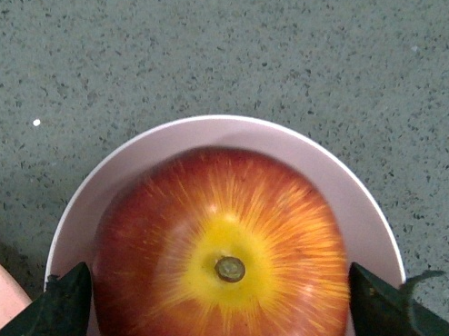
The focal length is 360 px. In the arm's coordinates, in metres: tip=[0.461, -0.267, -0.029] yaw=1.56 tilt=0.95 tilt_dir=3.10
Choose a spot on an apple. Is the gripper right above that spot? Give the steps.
Apple: pixel (222, 277)
Spot straight below the gripper: (217, 275)
Gap right in the image ≈ -0.002 m
Gap up in the image ≈ -0.005 m
Image right, in the arm's axes = (cos(yaw), sin(yaw)) = (cos(1.56), sin(1.56)) = (0.011, 1.000)
Image up, in the arm's axes = (-sin(yaw), cos(yaw)) = (-1.000, 0.011)
Move = gap right × image right + gap up × image up = -0.002 × (0.011, 1.000) + (-0.005) × (-1.000, 0.011) = (0.005, -0.002) m
Target = tip + move = (0.461, -0.267) + (0.005, -0.002) = (0.466, -0.269) m
Distance to move = √(0.005² + (-0.002)²) = 0.005 m
Lined up (within 0.02 m)? 0.005 < 0.02, so yes
